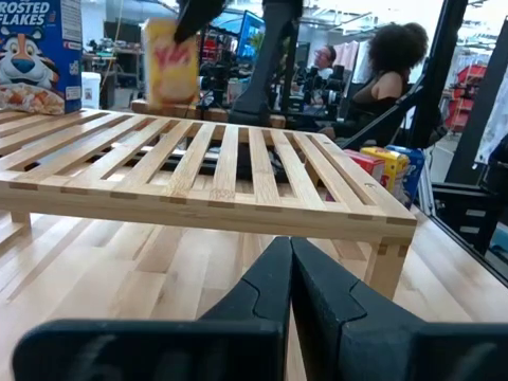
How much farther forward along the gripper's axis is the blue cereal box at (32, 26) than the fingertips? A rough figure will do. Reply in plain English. Still 10 inches.
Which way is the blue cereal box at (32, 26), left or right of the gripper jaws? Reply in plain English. Left, judging by the image.
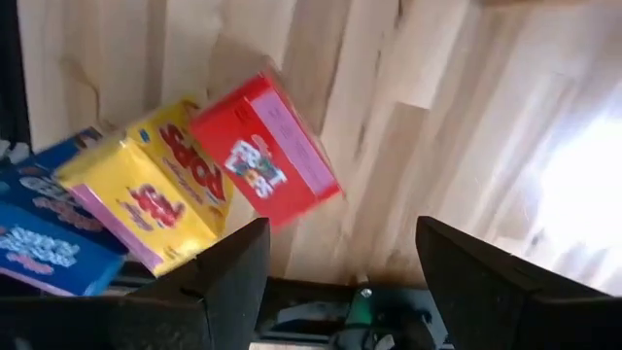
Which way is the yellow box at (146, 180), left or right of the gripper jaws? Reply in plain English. Left, judging by the image.
